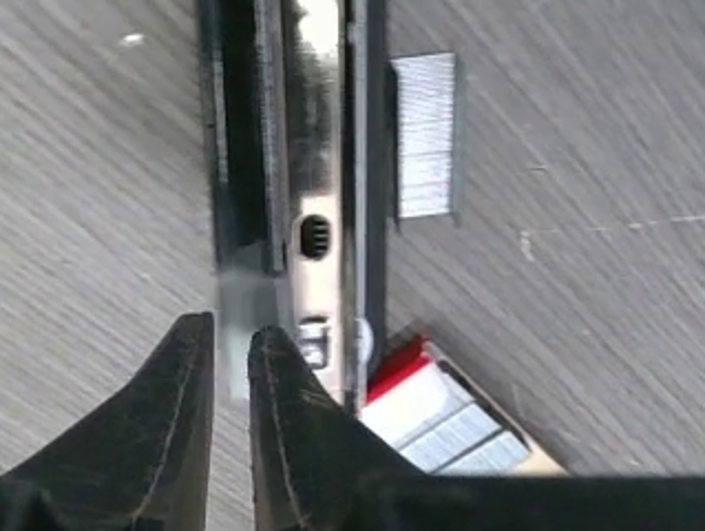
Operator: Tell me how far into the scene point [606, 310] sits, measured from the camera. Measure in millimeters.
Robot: Looks like 212 mm.
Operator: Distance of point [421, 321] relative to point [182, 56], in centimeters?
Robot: Close to 8.4 cm.
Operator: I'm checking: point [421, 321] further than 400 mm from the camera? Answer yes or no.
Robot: no
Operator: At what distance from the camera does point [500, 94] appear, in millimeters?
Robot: It's 174 mm away.
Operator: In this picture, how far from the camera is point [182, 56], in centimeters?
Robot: It's roughly 15.7 cm from the lens.
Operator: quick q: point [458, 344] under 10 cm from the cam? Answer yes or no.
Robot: no
